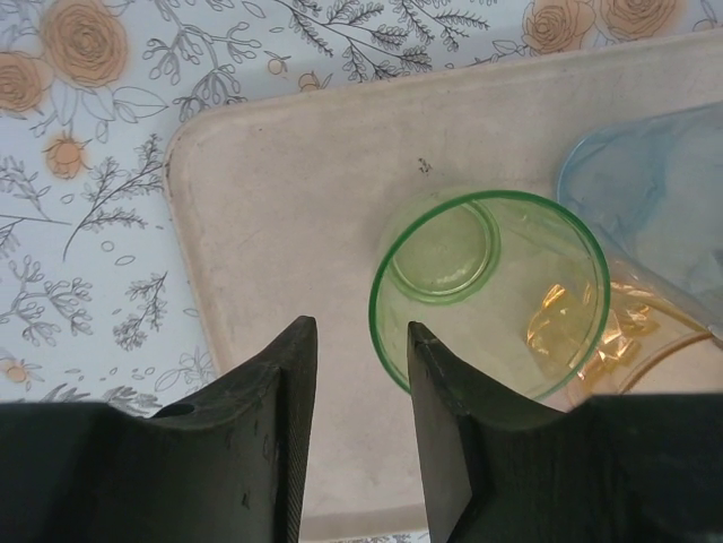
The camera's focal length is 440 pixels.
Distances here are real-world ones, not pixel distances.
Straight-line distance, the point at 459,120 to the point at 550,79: 48 mm.
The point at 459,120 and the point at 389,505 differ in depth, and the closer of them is the point at 459,120.
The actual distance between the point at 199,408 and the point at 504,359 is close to 210 mm.
